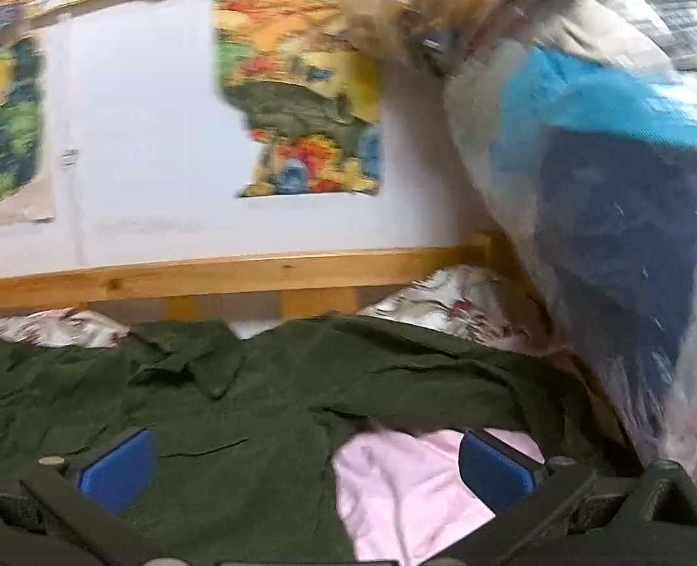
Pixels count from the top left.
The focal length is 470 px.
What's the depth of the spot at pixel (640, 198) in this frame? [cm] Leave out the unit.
26.0
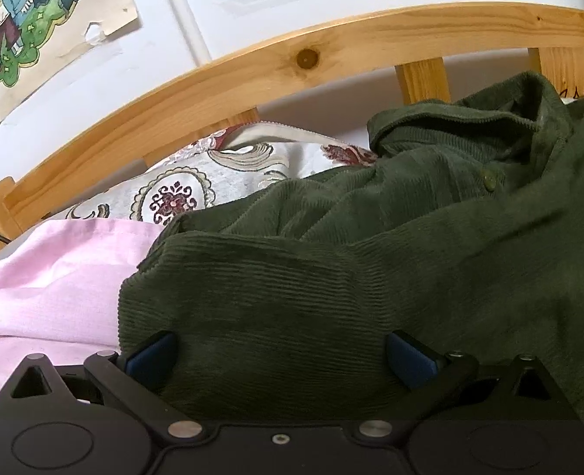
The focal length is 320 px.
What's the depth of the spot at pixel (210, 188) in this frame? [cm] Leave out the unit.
24.0
